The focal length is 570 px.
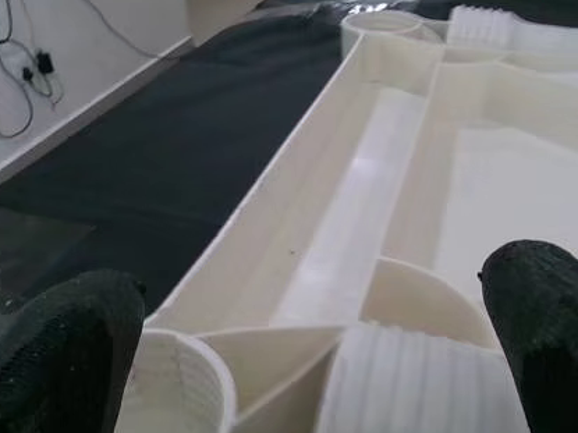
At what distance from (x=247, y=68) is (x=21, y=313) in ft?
1.432

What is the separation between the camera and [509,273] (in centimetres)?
9.4

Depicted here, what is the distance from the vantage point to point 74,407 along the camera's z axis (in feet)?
0.237

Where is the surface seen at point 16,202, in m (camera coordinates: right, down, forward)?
(-0.156, -0.008, 0.321)

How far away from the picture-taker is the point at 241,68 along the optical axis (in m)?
0.493

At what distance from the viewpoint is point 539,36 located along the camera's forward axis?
30.2cm

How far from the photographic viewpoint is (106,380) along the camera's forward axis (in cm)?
8.1

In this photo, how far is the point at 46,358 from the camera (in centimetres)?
6.8

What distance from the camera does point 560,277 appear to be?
83mm

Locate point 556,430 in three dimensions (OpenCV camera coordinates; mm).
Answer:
(36, 29, 78)

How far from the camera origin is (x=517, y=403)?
112mm

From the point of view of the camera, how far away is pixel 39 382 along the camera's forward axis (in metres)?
0.066

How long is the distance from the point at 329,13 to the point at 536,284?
500 millimetres

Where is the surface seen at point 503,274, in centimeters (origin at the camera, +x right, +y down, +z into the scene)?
(3.6, 1.0, 9.6)
